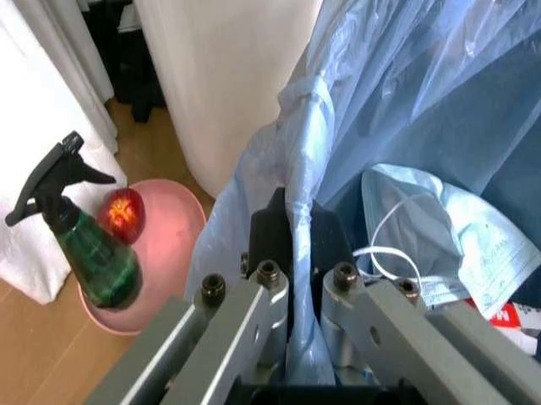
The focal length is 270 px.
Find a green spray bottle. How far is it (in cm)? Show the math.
Pixel: (104, 265)
Edge pixels: (33, 170), (140, 268)
Size in the image = sqrt((140 - 33)^2 + (268 - 170)^2) = 145 px
Physical size: about 19.2 cm
Distance = focal length * physical size / size in the image = 270 * 19.2 / 145 = 35.8 cm
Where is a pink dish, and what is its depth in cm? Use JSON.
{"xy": [175, 215], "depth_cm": 49.2}
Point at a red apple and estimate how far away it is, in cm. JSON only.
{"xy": [121, 214], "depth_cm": 41.4}
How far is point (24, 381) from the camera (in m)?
0.389
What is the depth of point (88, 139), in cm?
40.0
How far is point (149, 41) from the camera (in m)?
0.349
